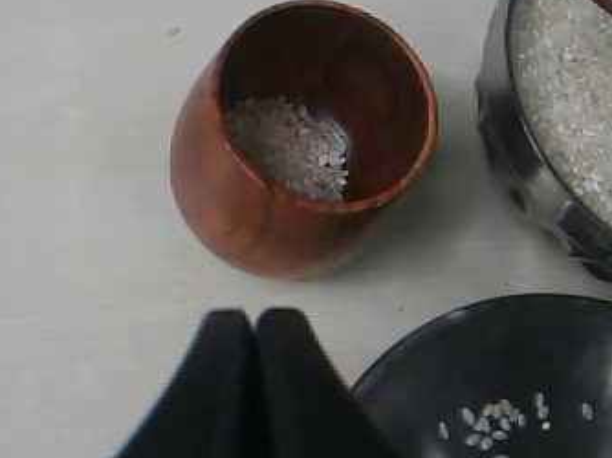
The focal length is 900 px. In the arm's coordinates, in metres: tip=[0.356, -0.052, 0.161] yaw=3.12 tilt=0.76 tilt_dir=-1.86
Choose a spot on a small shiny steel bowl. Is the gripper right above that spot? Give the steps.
Small shiny steel bowl: at (521, 165)
Going straight down, the gripper lands at: (105, 439)
Gap right in the image ≈ 0.119 m
Gap up in the image ≈ 0.081 m
Image right, in the arm's axes = (cos(yaw), sin(yaw)) = (cos(3.12), sin(3.12)) = (-1.000, 0.022)
Image up, in the arm's axes = (-sin(yaw), cos(yaw)) = (-0.022, -1.000)
Move = gap right × image right + gap up × image up = 0.119 × (-1.000, 0.022) + 0.081 × (-0.022, -1.000) = (-0.121, -0.078) m
Target = tip + move = (0.356, -0.052) + (-0.121, -0.078) = (0.235, -0.130) m
Distance to move = √((-0.121)² + (-0.078)²) = 0.144 m
Lined up (within 0.02 m)? 0.144 ≥ 0.02, so no
